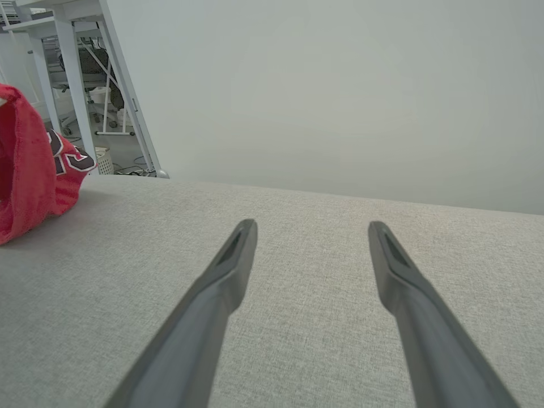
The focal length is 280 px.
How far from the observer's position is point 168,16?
62.4cm

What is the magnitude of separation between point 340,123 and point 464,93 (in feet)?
0.740

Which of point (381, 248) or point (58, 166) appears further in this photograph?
point (58, 166)

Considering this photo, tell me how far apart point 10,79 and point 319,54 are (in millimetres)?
3166

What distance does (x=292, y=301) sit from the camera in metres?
0.236

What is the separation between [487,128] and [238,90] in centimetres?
50.6

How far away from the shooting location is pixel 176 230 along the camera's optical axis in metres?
0.356

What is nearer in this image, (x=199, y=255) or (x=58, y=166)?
(x=199, y=255)

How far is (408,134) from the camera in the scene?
1.667 feet

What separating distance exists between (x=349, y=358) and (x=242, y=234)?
0.146 m

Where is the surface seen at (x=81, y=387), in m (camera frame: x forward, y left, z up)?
(0.202, 0.132, -0.128)

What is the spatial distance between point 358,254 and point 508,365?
144 mm

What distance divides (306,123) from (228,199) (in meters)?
0.279

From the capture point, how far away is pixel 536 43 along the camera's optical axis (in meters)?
0.355

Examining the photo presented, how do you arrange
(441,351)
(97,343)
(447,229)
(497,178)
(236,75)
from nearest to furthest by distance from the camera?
1. (441,351)
2. (97,343)
3. (447,229)
4. (497,178)
5. (236,75)

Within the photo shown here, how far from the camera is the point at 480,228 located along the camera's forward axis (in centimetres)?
30.4

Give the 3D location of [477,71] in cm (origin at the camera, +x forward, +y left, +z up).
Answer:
(40.8, -33.3, 21.6)

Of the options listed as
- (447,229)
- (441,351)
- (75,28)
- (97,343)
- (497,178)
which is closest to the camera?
(441,351)

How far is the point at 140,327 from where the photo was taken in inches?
9.31

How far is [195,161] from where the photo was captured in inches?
32.19

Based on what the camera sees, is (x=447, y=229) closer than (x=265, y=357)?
No

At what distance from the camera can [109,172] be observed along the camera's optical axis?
4.974ft

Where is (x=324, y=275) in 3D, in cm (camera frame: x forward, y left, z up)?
(25.9, -5.0, -6.8)
